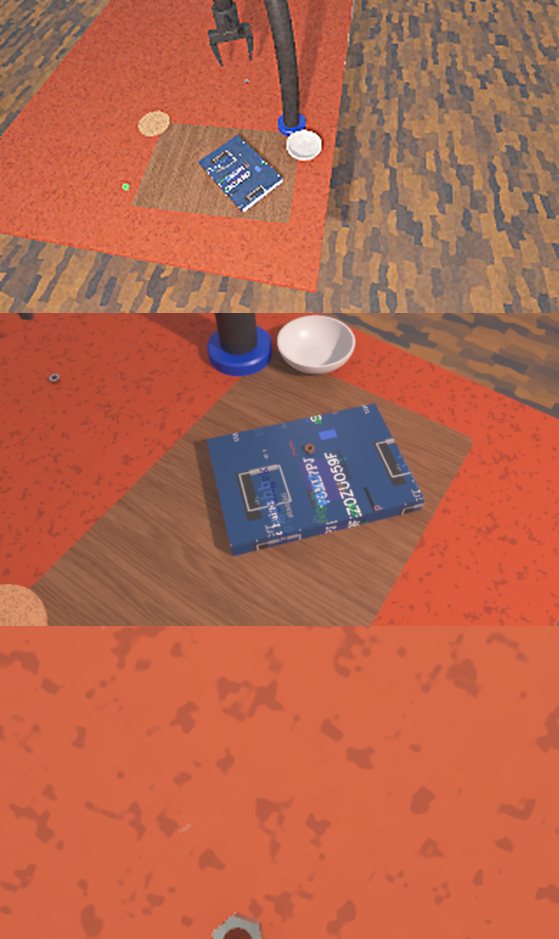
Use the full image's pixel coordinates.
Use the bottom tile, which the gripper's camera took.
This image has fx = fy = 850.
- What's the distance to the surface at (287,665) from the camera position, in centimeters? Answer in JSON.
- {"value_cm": 23.2}
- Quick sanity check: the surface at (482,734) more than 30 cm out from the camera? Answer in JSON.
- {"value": false}
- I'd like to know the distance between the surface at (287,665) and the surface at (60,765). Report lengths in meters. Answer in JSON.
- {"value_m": 0.069}
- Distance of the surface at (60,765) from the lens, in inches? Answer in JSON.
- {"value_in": 9.3}
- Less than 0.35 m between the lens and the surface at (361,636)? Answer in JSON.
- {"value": true}
